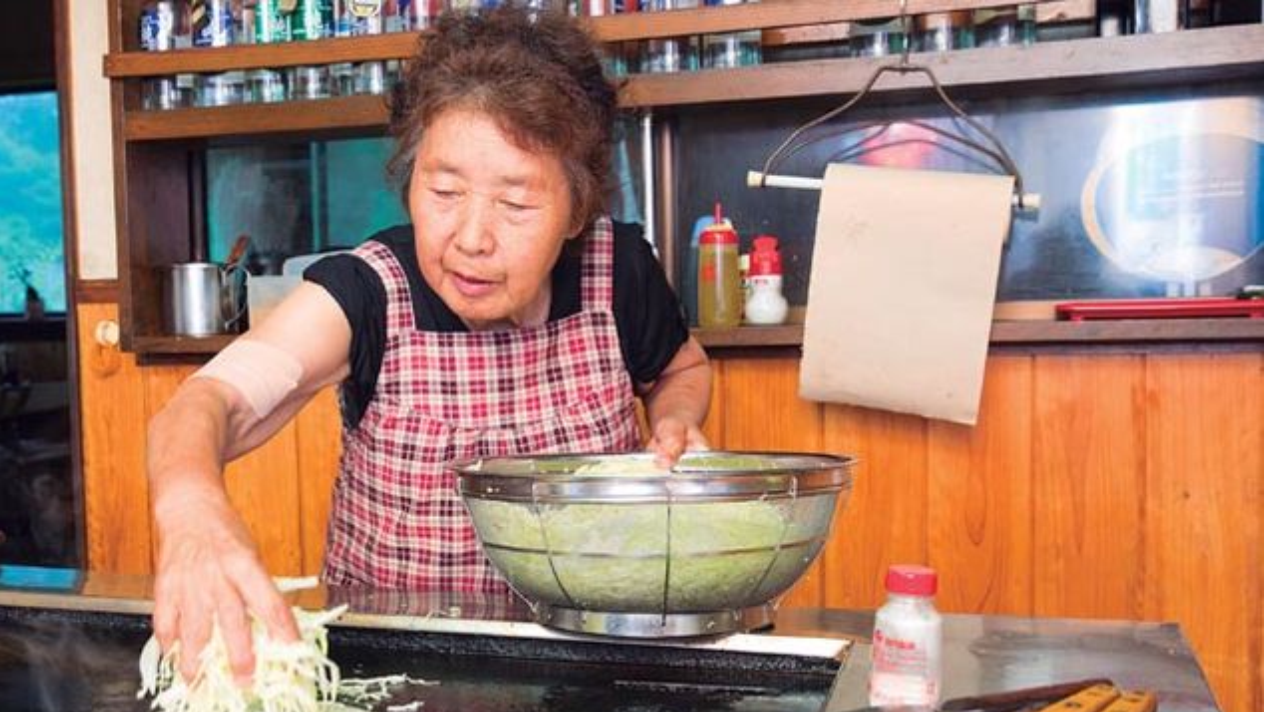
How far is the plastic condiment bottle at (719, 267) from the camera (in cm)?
280.5
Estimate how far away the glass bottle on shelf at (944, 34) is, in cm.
266.4
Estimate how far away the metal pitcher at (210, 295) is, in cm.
318.2
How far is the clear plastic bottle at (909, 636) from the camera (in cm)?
116.4
